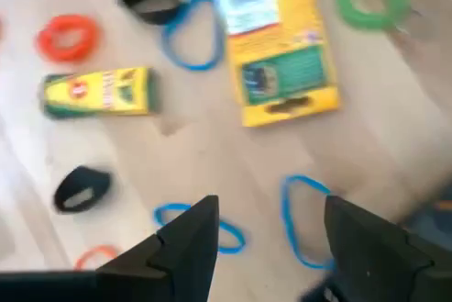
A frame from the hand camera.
To line up with the yellow-and-green crayon box at [115, 92], the gripper must shift left.
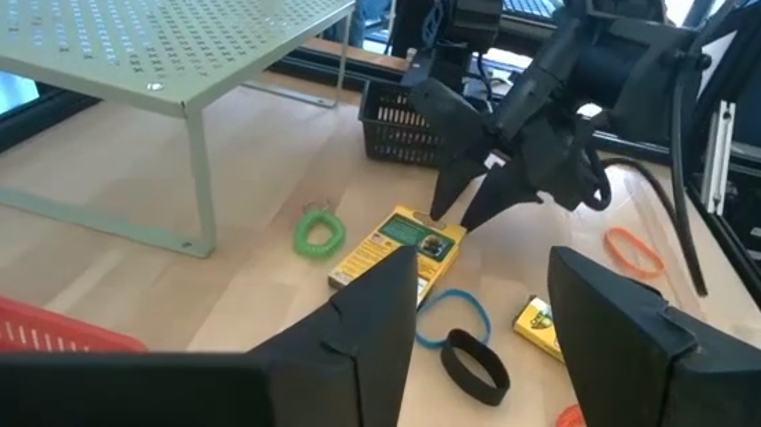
To line up with the box at [407, 228], the gripper must shift left.
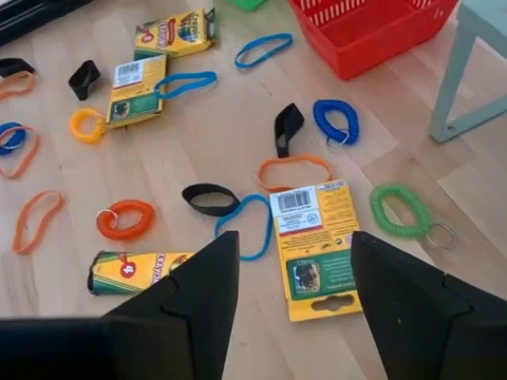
To line up with the orange coil at [108, 215], the gripper must shift left.
